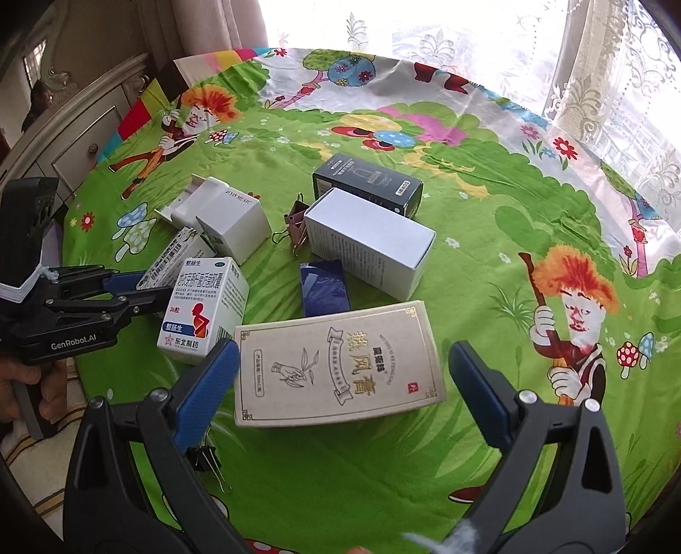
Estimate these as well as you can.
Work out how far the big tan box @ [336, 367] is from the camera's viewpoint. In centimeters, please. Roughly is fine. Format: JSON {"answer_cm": 11}
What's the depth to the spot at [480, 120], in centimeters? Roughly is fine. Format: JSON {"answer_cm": 30}
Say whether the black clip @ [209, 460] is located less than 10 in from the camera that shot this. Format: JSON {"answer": true}
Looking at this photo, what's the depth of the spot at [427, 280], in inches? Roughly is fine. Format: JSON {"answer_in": 7}
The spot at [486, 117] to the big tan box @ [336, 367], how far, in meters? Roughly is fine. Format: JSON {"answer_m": 0.39}
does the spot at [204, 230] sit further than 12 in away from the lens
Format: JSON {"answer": false}
